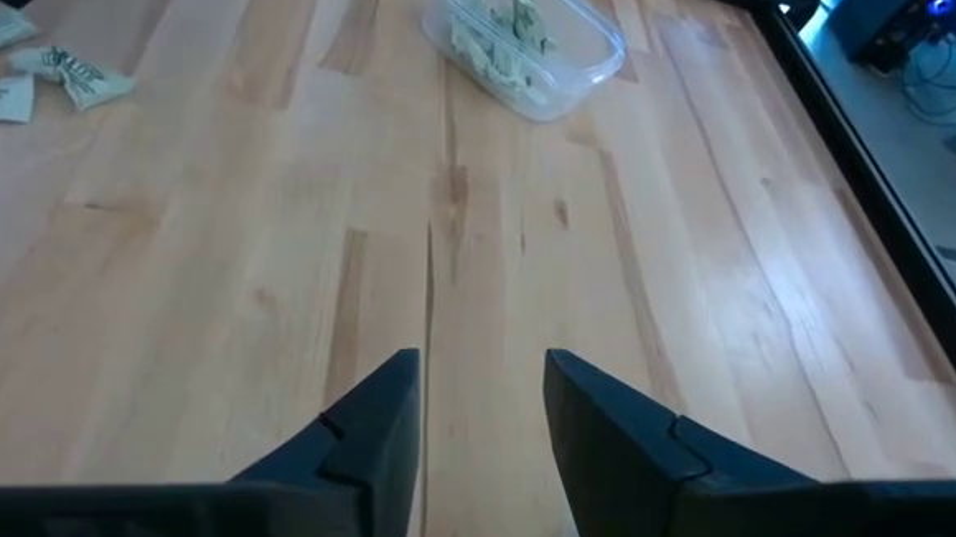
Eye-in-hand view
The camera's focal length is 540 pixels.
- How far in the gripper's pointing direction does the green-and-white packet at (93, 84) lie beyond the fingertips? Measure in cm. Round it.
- 20 centimetres
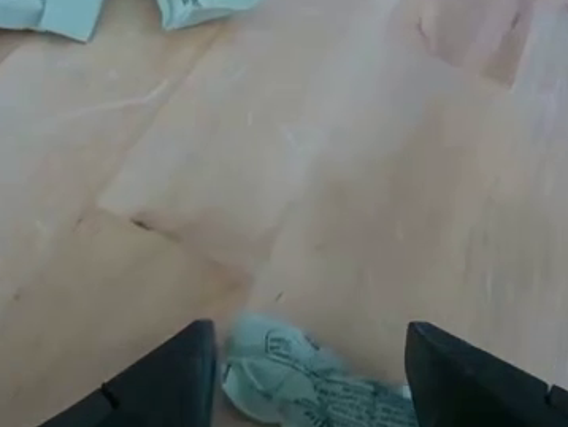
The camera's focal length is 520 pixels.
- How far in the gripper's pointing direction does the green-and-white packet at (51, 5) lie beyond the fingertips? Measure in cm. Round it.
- 6 centimetres
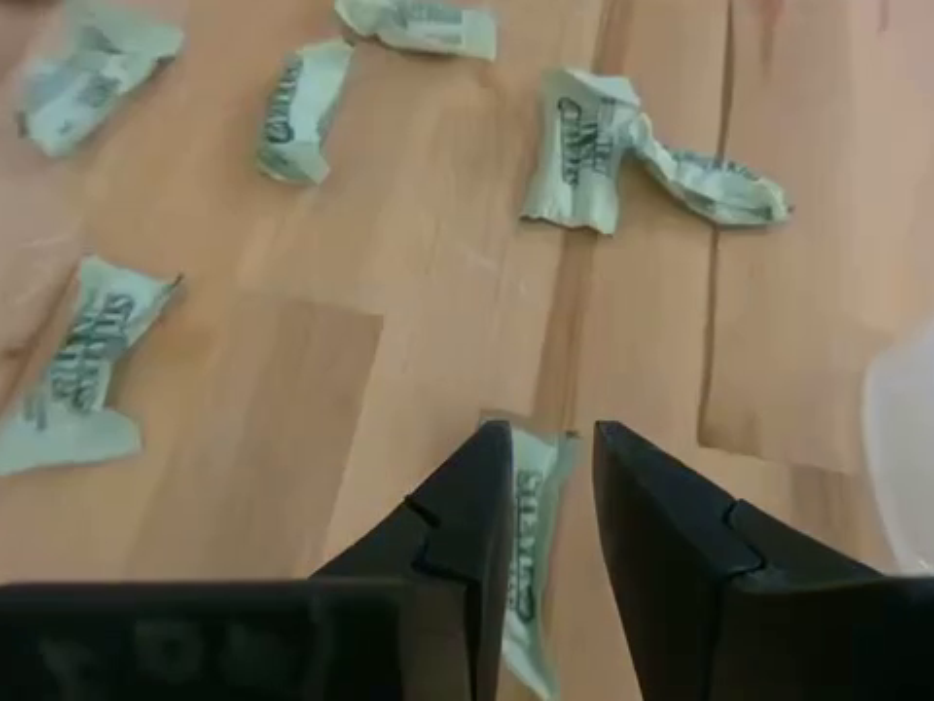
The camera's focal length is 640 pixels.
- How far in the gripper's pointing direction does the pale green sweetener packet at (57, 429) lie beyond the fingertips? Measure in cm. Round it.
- 4 centimetres
